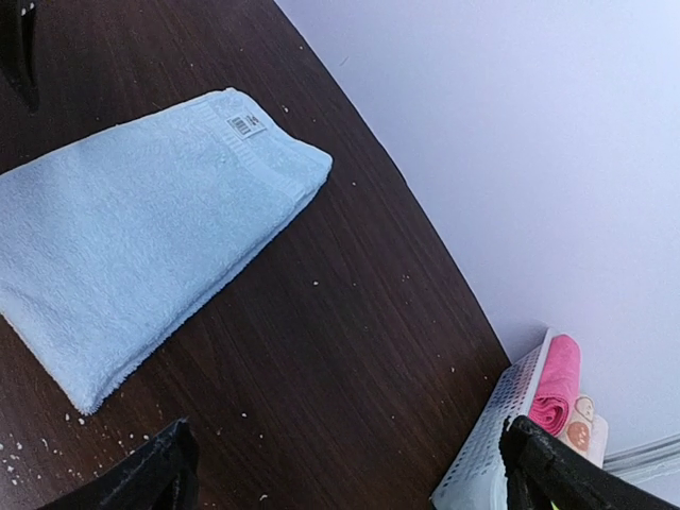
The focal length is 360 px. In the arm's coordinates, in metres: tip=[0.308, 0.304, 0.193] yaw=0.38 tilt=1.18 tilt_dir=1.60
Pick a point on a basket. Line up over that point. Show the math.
Basket: pixel (473, 483)
Where the gripper would land: (187, 456)
Offset right in the picture ≈ 0.242 m
Offset up in the picture ≈ -0.022 m
Picture right, in the arm's axes = (cos(yaw), sin(yaw)) = (cos(0.38), sin(0.38)) = (0.929, 0.371)
Picture up, in the arm's axes = (-sin(yaw), cos(yaw)) = (-0.371, 0.929)
Move = offset right · picture right + offset up · picture up = 0.242 · (0.929, 0.371) + (-0.022) · (-0.371, 0.929) = (0.233, 0.069) m
Target = tip + move = (0.308, 0.304) + (0.233, 0.069) = (0.541, 0.373) m
Length of the move = √(0.233² + 0.069²) = 0.243 m
Lined up before moving (within 0.02 m)? 0.243 ≥ 0.02, so no
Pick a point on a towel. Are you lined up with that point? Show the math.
Towel: pixel (133, 222)
Where the gripper would land: (187, 456)
Offset right in the picture ≈ -0.083 m
Offset up in the picture ≈ 0.154 m
Picture right, in the arm's axes = (cos(yaw), sin(yaw)) = (cos(0.38), sin(0.38)) = (0.929, 0.371)
Picture up, in the arm's axes = (-sin(yaw), cos(yaw)) = (-0.371, 0.929)
Move = offset right · picture right + offset up · picture up = -0.083 · (0.929, 0.371) + 0.154 · (-0.371, 0.929) = (-0.134, 0.112) m
Target = tip + move = (0.308, 0.304) + (-0.134, 0.112) = (0.174, 0.416) m
Length of the move = √((-0.134)² + 0.112²) = 0.175 m
Lined up (within 0.02 m)? 0.175 ≥ 0.02, so no
